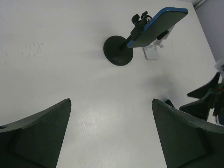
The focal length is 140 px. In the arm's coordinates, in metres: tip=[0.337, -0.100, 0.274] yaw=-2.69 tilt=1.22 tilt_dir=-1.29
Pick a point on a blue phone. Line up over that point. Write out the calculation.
Blue phone: pixel (157, 25)
Spot straight below the gripper: (73, 117)
Gap right in the picture ≈ 0.125 m
Gap up in the picture ≈ 0.178 m
Picture right, in the arm's axes = (cos(yaw), sin(yaw)) = (cos(-2.69), sin(-2.69)) = (-0.900, -0.436)
Picture up, in the arm's axes = (-sin(yaw), cos(yaw)) = (0.436, -0.900)
Move = gap right · picture right + gap up · picture up = 0.125 · (-0.900, -0.436) + 0.178 · (0.436, -0.900) = (-0.035, -0.215) m
New position = tip + move = (0.337, -0.100) + (-0.035, -0.215) = (0.302, -0.315) m
Length of the move = √((-0.035)² + (-0.215)²) = 0.218 m
Lined up to begin with (within 0.02 m)? 0.218 ≥ 0.02, so no
